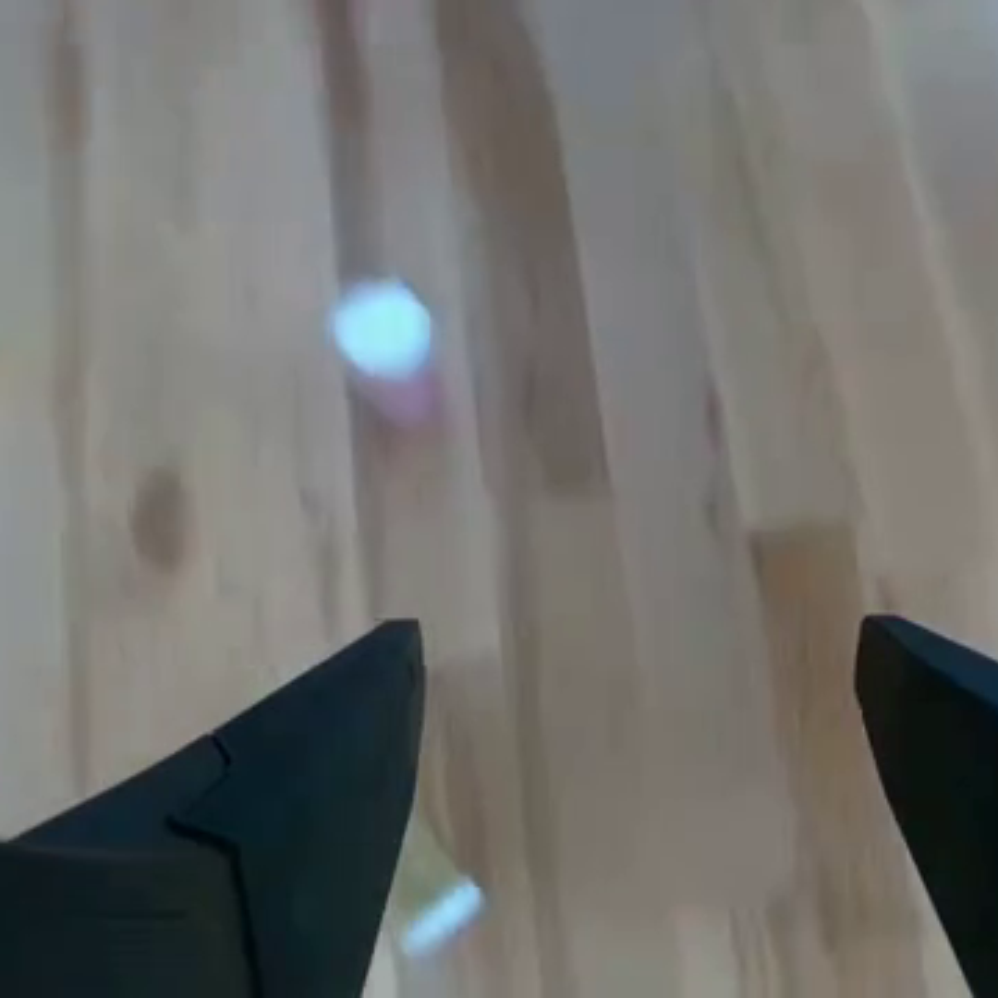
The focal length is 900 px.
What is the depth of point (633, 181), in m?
0.34
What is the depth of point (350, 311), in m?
0.26
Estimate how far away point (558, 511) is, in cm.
31.2
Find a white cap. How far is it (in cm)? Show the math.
Location: (381, 322)
Edge pixels: (331, 329), (431, 329)
Size in the image = 431 − 331 = 100 px
Physical size ≈ 2.8 cm
Depth = focal length × physical size / size in the image = 900 × 2.8 / 100 = 25.2 cm
